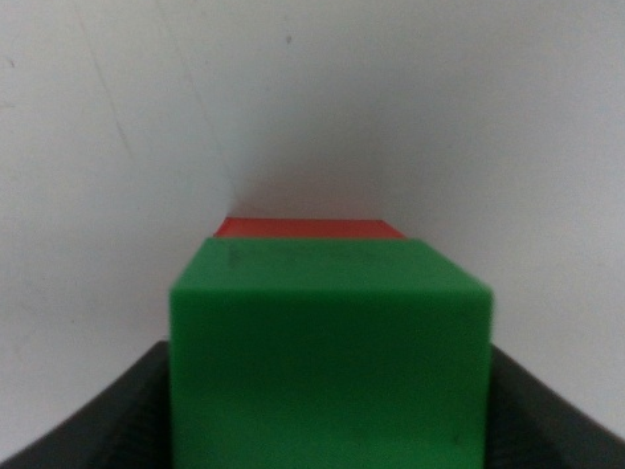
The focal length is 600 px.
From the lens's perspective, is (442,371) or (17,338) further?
(17,338)

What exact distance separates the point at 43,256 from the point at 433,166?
0.12 metres

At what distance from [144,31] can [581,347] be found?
167mm

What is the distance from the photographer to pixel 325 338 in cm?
9.5

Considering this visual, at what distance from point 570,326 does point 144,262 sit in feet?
0.45

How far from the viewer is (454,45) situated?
178 millimetres

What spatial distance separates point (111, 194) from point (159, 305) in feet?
0.12

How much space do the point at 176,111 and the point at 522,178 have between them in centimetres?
10.6

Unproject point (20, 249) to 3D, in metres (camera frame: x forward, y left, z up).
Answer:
(0.180, 0.089, -0.005)

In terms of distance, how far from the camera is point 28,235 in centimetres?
17.9

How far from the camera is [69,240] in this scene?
18.0cm

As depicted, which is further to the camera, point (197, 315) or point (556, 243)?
point (556, 243)

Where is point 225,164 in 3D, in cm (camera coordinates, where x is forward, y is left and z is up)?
(18.0, 2.6, 2.1)

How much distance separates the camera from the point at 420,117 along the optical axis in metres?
0.18

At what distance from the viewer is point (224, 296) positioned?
0.10 metres

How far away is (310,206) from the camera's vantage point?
0.18 meters

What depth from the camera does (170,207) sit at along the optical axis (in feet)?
0.59

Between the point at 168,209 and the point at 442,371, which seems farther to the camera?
the point at 168,209

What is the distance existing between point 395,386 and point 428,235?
3.86 inches

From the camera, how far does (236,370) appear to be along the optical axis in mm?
94

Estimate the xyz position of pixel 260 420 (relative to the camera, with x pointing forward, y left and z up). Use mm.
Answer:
(95, 8, -29)
